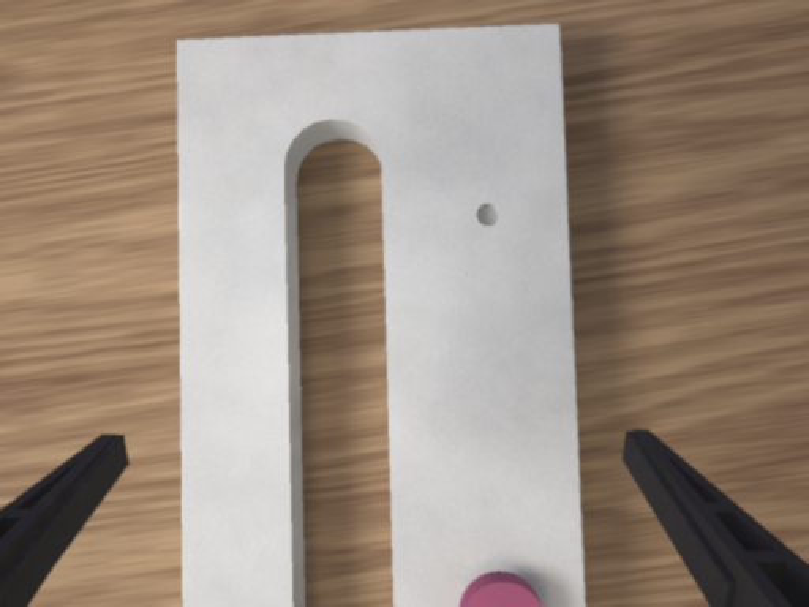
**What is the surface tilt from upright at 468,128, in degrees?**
90 degrees

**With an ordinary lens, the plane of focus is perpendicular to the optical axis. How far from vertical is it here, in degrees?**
87 degrees

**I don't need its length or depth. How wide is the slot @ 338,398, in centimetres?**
3 cm

